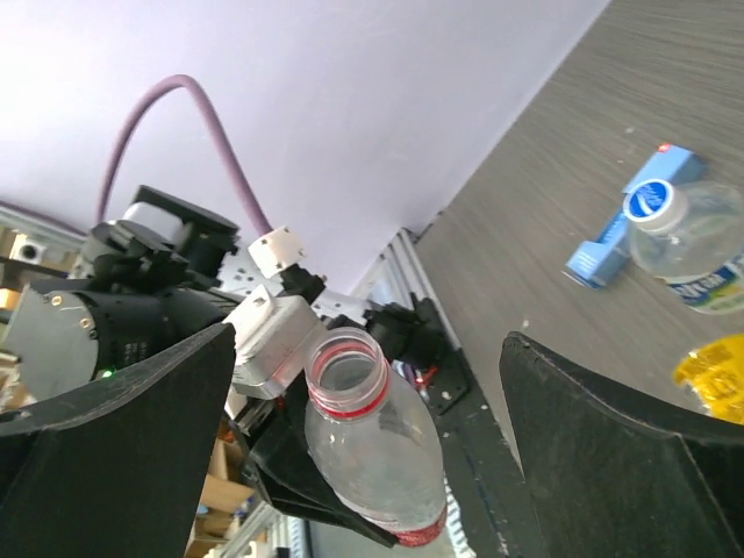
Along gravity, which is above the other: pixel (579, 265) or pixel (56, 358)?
pixel (56, 358)
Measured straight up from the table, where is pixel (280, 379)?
37.2 cm
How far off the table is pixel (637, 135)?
0.0 cm
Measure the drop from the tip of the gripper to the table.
37.1 cm
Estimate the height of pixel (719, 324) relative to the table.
0.0 cm
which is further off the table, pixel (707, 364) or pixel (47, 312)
pixel (47, 312)
